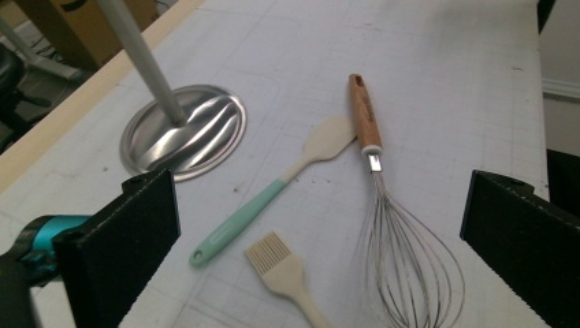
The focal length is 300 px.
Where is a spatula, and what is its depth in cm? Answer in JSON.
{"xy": [331, 137], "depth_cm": 30.8}
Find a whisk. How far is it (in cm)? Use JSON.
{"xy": [413, 275], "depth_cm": 22.4}
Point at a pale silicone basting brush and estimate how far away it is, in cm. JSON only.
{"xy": [278, 267], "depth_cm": 23.4}
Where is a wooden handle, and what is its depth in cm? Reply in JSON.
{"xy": [365, 122], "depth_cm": 28.7}
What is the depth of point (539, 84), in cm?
32.0
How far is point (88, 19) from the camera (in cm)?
139.4
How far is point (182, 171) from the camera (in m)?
0.301
